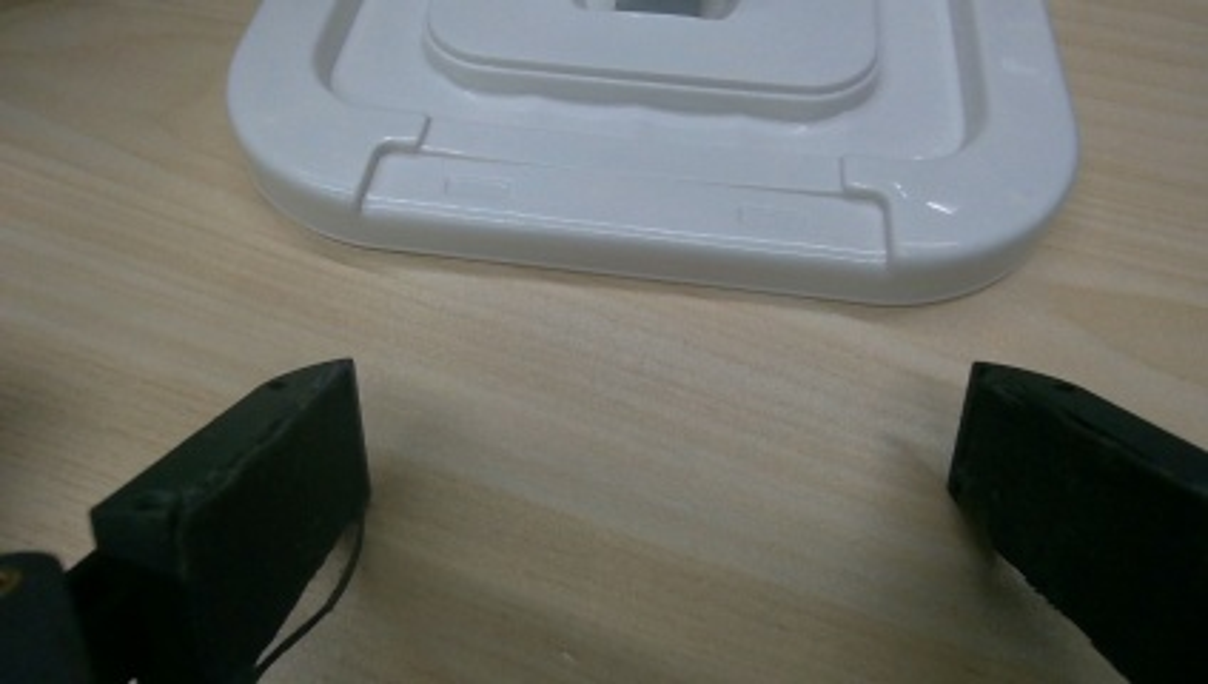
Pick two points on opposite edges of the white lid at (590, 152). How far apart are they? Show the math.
True size ~ 15.5 cm
Opposite edges: (246, 152), (1075, 152)
Size in pixels = 1075 - 246 = 829 px
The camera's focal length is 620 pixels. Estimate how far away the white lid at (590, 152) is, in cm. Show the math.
Depth = focal length * true size / size in pixels = 620 * 15.5 / 829 = 11.6 cm
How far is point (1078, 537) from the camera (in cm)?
6.6
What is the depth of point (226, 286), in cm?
11.7
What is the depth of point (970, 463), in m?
0.08
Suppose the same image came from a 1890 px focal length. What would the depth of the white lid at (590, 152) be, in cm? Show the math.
Depth = focal length * true size / size in pixels = 1890 * 15.5 / 829 = 35.3 cm
